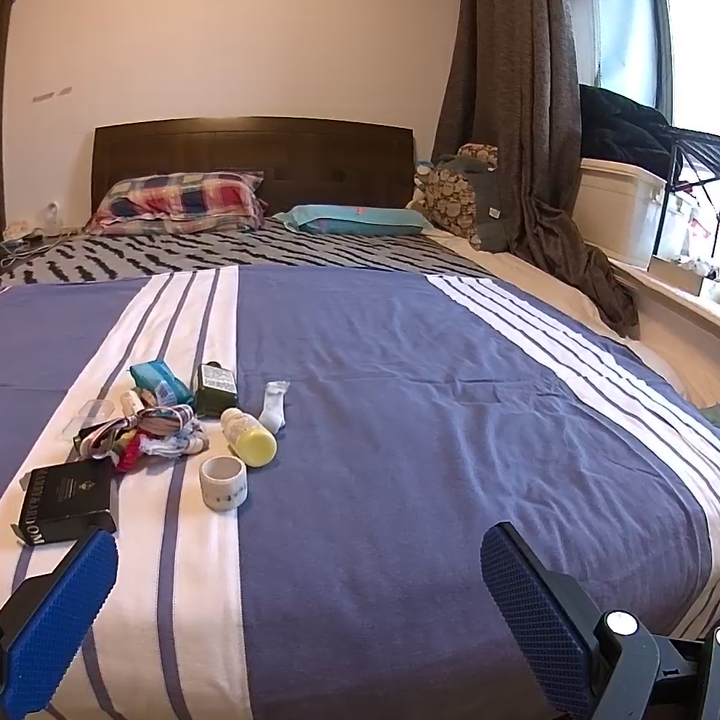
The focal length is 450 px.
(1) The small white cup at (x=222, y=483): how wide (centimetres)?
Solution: 3.3 cm
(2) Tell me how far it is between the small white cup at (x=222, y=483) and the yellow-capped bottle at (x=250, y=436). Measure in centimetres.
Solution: 5.5 cm
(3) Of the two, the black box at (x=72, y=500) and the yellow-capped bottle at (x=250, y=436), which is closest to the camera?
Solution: the black box
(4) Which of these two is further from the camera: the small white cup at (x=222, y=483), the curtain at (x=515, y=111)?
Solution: the curtain
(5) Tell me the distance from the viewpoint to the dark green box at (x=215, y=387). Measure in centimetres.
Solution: 43.0 cm
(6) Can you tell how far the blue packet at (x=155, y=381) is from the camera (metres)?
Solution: 0.448 m
